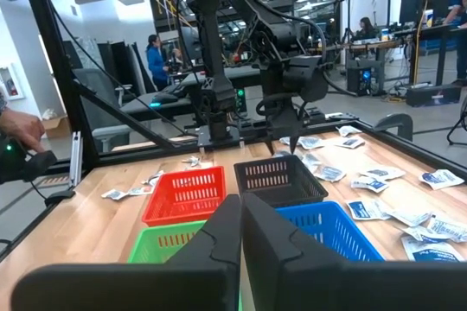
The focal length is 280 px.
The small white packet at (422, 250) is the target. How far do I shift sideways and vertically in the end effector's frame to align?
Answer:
Right 8.7 inches; down 6.0 inches.
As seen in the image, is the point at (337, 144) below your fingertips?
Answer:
No.
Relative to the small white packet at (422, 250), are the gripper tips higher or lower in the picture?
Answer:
Higher.
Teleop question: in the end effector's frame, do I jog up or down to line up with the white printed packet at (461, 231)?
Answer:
Down.
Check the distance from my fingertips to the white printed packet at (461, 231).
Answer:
About 14.4 inches.
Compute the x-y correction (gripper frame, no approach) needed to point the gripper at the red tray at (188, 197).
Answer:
Left 2.5 inches; down 7.5 inches.
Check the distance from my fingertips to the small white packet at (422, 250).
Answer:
About 12.3 inches.
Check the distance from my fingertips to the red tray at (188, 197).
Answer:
About 15.9 inches.
